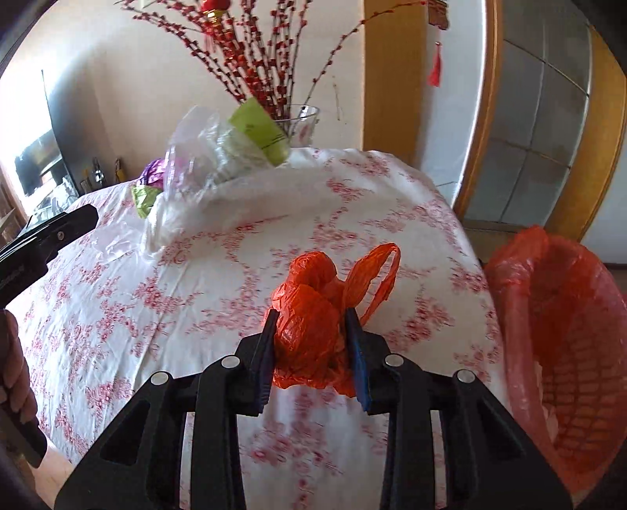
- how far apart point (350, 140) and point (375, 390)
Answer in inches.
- About 28.5 in.
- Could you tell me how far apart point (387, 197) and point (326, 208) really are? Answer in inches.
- About 2.7 in.
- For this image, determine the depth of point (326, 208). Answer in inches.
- About 9.2 in.
